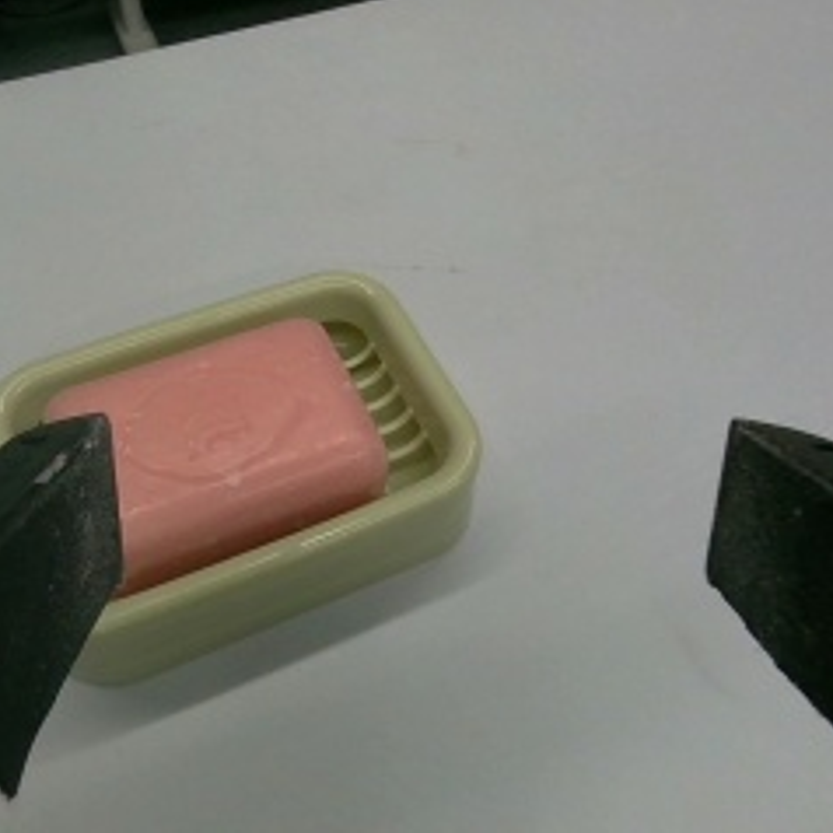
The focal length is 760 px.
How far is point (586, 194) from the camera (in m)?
0.30
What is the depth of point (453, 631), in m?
0.20
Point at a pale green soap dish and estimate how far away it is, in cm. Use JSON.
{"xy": [176, 621], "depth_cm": 17.7}
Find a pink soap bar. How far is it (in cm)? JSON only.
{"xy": [246, 439], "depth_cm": 18.2}
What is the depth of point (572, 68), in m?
0.35
